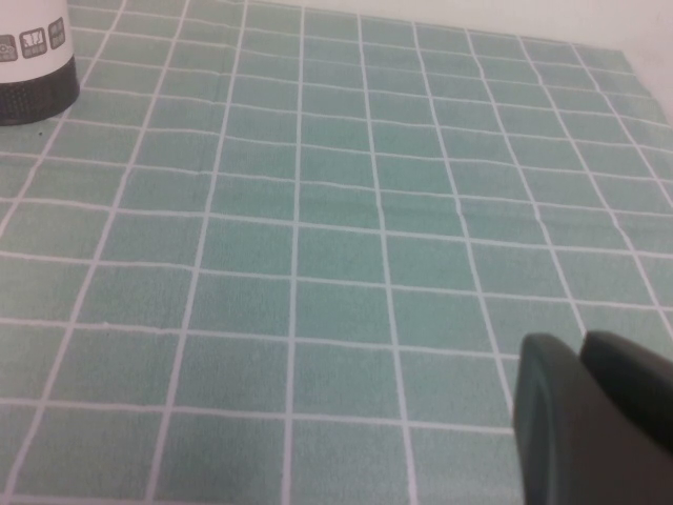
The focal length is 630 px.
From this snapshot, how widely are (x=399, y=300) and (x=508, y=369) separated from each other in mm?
67

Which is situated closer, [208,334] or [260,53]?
[208,334]

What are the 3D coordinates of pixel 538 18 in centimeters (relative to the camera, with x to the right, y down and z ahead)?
(21.5, -24.5, 64.9)

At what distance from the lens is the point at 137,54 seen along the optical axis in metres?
0.515

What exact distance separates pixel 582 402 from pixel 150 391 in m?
0.223

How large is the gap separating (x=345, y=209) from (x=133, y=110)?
0.171 meters

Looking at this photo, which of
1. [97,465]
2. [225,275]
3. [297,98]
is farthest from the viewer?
[297,98]

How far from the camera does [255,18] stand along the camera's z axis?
2.001 ft

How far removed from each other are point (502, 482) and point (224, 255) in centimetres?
18.2

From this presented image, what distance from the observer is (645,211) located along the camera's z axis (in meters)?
0.454

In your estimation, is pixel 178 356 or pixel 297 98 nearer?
pixel 178 356

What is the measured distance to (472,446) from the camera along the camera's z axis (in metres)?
0.287

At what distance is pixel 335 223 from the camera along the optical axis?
0.391 m

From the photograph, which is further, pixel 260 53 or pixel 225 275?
pixel 260 53

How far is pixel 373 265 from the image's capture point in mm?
368

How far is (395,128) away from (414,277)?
16.8 cm

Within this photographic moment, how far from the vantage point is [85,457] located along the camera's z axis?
0.251 m

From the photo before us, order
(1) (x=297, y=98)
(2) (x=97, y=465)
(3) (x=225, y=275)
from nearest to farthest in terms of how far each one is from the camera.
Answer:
(2) (x=97, y=465)
(3) (x=225, y=275)
(1) (x=297, y=98)

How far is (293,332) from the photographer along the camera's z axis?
31.8 centimetres

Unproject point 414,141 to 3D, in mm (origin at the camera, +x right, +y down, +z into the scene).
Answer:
(66, -90, 481)

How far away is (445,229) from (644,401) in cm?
31.8

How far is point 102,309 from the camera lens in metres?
0.307

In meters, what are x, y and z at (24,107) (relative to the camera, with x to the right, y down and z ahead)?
(-0.195, -0.098, 0.411)
